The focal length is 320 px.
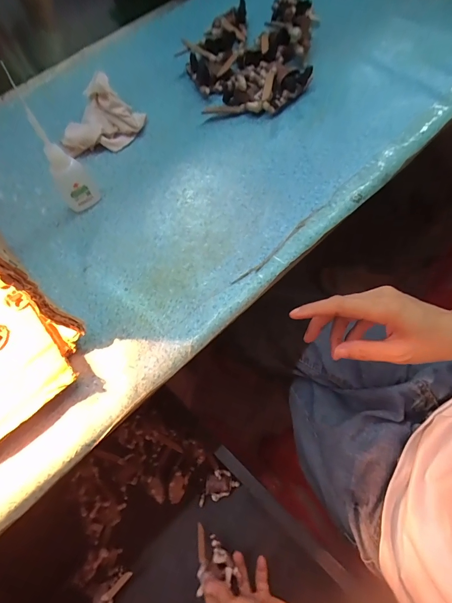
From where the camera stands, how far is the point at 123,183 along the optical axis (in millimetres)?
332

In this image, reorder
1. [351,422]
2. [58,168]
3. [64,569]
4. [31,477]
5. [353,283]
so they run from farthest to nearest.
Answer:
[353,283]
[64,569]
[351,422]
[58,168]
[31,477]

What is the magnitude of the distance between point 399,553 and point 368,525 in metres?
0.042

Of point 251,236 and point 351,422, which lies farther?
point 351,422

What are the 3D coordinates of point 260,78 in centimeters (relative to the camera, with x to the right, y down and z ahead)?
(3.8, -24.5, 35.0)

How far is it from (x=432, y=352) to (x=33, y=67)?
1.391m

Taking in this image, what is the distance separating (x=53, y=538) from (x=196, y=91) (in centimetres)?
60.8

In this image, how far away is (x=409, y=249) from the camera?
79.3 centimetres

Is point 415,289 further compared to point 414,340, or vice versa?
point 415,289

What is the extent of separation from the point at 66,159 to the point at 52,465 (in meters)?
0.251

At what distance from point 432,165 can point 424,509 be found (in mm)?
491

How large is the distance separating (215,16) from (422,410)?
0.562 m

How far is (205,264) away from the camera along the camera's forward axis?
28.9 centimetres

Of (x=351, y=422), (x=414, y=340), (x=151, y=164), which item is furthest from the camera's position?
(x=351, y=422)

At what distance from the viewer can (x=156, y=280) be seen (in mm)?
285

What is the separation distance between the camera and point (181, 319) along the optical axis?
10.57 inches

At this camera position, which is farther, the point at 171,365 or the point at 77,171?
the point at 77,171

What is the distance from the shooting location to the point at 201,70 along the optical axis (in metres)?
0.365

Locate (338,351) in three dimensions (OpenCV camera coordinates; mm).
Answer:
(101, 45, 284)

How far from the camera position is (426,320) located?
256 millimetres

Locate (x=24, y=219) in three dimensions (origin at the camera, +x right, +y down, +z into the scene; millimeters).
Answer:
(-205, -83, 324)

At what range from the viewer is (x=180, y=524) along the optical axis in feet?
1.570

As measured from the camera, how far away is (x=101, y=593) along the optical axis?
41.9 cm
